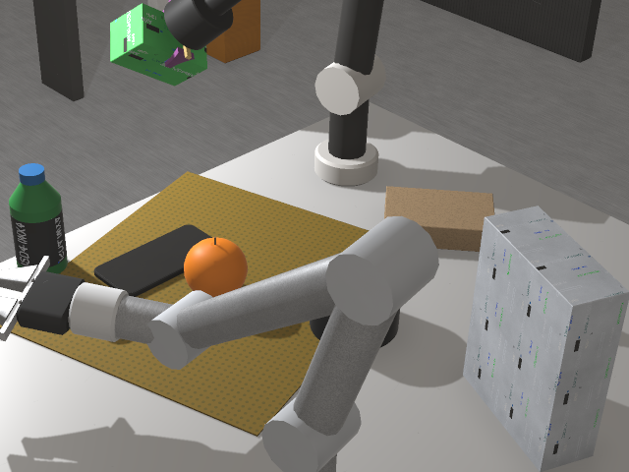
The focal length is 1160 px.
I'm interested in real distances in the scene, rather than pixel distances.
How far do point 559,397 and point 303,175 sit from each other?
63.6 cm

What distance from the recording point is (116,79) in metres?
3.34

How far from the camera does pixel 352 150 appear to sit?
63.75 inches

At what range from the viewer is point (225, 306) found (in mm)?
1059

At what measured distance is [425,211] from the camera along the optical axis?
1517mm

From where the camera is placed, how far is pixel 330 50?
11.642 ft

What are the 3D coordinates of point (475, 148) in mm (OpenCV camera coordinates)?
(426, -231, 3065)

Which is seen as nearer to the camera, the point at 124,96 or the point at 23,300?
the point at 23,300

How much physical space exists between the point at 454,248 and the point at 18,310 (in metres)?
0.58

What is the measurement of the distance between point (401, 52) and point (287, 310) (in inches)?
105.84

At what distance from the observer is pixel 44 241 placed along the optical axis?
1.40 metres

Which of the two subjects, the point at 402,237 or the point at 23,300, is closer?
the point at 402,237

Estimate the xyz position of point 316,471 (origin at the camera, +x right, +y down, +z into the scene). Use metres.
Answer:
(0.002, 0.196, 0.961)

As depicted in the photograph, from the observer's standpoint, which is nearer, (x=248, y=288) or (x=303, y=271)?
(x=303, y=271)

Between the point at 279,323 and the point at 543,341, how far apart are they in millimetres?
287

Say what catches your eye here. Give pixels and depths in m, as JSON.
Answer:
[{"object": "bottle", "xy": [37, 220], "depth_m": 1.377}, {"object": "box", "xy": [443, 214], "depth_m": 1.513}]

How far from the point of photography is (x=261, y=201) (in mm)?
1589

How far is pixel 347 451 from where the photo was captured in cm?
119.4
